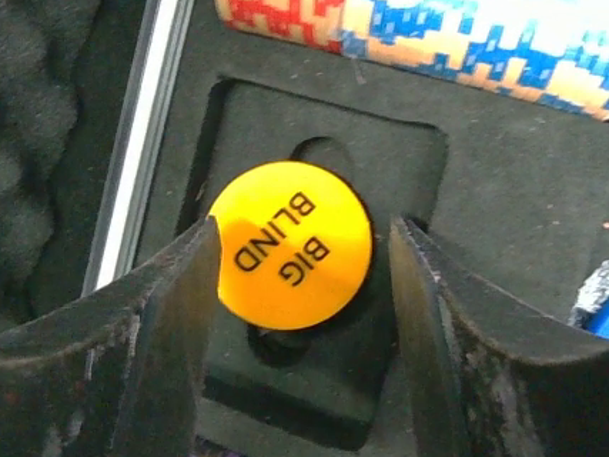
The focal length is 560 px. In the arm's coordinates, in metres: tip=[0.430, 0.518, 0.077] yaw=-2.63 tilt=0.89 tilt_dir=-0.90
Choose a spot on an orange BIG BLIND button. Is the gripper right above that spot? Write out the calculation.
Orange BIG BLIND button: at (293, 223)
Where the gripper would land: (305, 232)
Gap right in the picture ≈ -0.003 m
Gap up in the picture ≈ 0.002 m
Picture right, in the arm's axes = (cos(yaw), sin(yaw)) = (cos(-2.63), sin(-2.63)) = (-0.872, -0.490)
Picture up, in the arm's axes = (-sin(yaw), cos(yaw)) = (0.490, -0.872)
Move = gap right · picture right + gap up · picture up = -0.003 · (-0.872, -0.490) + 0.002 · (0.490, -0.872) = (0.004, 0.000) m
Goal = tip + move = (0.430, 0.518) + (0.004, 0.000) = (0.434, 0.518) m
Distance to move = √(0.004² + 0.000²) = 0.004 m
Lined up (within 0.02 m)? 0.004 < 0.02, so yes
